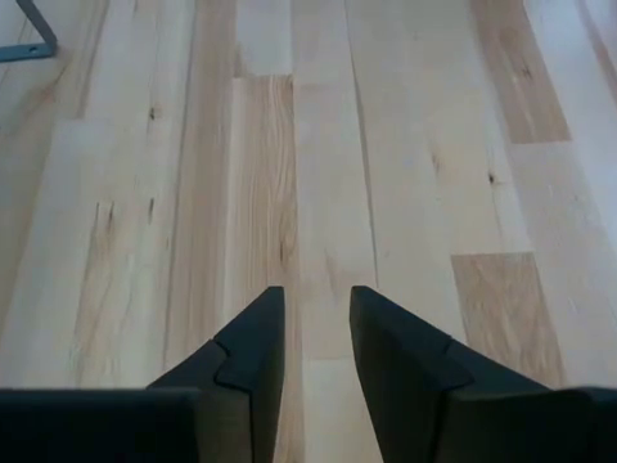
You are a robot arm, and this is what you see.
Relative to the camera, the spot at (x=572, y=224) sits at a depth of 9.9 inches.
Relative to the camera, the spot at (x=516, y=121) sits at a depth of 11.1 inches.
Relative to the camera, the spot at (x=523, y=143) sits at a depth of 10.8 inches.
Relative to the camera, the spot at (x=378, y=270) sits at a depth of 9.5 inches.
Relative to the camera, the spot at (x=196, y=292) sits at a depth of 9.4 inches.
Relative to the camera, the spot at (x=256, y=225) sits at a depth of 10.0 inches.
